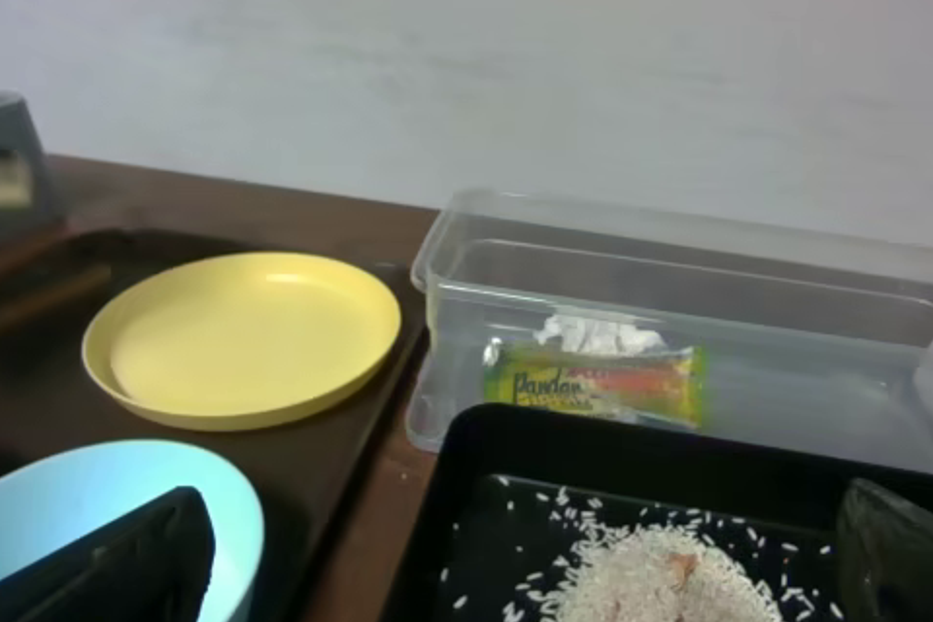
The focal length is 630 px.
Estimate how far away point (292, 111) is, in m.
0.602
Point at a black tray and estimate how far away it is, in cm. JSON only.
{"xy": [659, 471], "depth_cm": 30.6}
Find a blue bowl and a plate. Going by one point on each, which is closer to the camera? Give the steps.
Blue bowl: pixel (63, 496), depth: about 25.0 cm
Plate: pixel (240, 341), depth: about 40.0 cm
Compare the depths: 25.0 < 40.0
Answer: blue bowl
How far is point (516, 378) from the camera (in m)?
0.352
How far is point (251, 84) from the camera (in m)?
0.596
